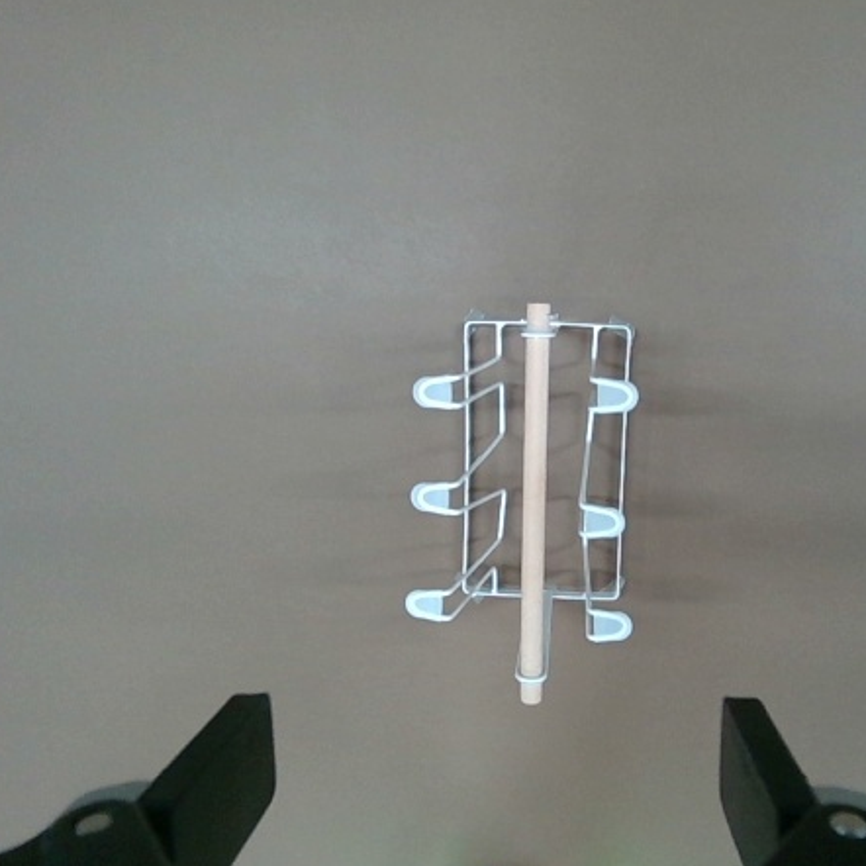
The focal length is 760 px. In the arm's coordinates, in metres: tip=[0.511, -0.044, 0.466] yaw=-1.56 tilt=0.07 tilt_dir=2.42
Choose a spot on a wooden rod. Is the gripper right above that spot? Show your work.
Wooden rod: at (531, 653)
Where the gripper would land: (560, 449)
Error right in the image ~ -0.014 m
Error up in the image ~ -0.105 m
Image right, in the arm's axes = (cos(yaw), sin(yaw)) = (cos(-1.56), sin(-1.56)) = (0.011, -1.000)
Image up, in the arm's axes = (-sin(yaw), cos(yaw)) = (1.000, 0.011)
Move = error right * image right + error up * image up = -0.014 * (0.011, -1.000) + (-0.105) * (1.000, 0.011) = (-0.105, 0.013) m
Target = tip + move = (0.511, -0.044) + (-0.105, 0.013) = (0.406, -0.031) m
Distance to move = sqrt((-0.105)**2 + 0.013**2) = 0.106 m
Lined up (within 0.02 m)? 0.106 >= 0.02, so no
